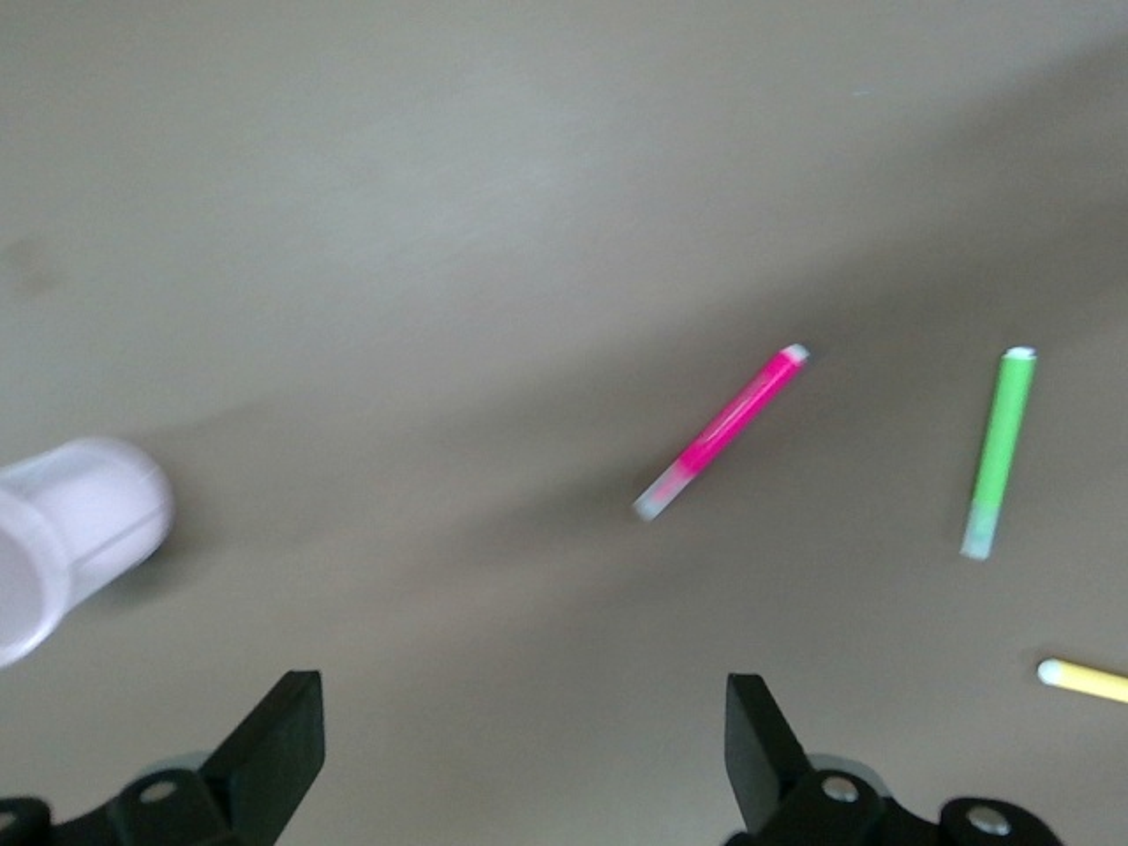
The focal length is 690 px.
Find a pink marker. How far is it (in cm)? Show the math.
Position in the image: (723, 432)
Edges: (639, 515), (803, 346)
Size in pixels = sqrt((803 - 639)^2 + (515 - 346)^2) = 235 px
Actual size ≈ 14.0 cm
Distance from the camera = focal length * actual size / size in pixels = 690 * 14.0 / 235 = 41.1 cm
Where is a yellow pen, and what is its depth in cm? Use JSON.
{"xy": [1084, 677], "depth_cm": 44.9}
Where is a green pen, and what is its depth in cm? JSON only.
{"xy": [1000, 452], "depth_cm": 40.5}
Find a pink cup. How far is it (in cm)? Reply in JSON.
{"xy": [71, 538], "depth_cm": 33.4}
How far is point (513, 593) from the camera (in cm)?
43.1
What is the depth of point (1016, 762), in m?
0.470
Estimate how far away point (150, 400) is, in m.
0.396
